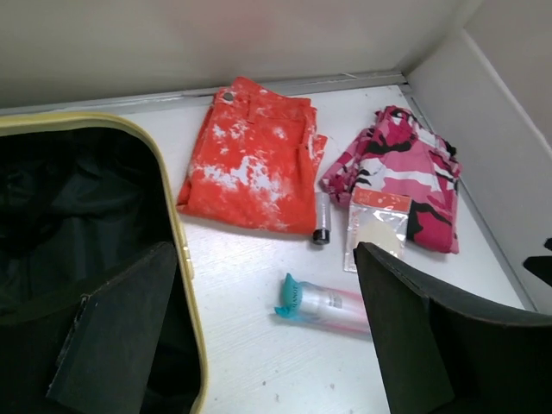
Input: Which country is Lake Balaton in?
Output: Hungary
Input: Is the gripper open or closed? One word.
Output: Open
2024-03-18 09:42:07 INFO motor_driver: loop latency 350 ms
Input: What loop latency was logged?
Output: The logged loop latency was 350 ms.
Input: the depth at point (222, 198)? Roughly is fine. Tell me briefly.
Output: From the lens, point (222, 198) is about 0.54 m away.
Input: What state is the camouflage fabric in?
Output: Folded up
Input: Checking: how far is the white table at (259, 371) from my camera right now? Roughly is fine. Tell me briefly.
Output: From the lens, the white table at (259, 371) is about 0.49 m away.
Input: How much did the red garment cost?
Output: The photo doesn't show what the red garment cost, so I can't tell.
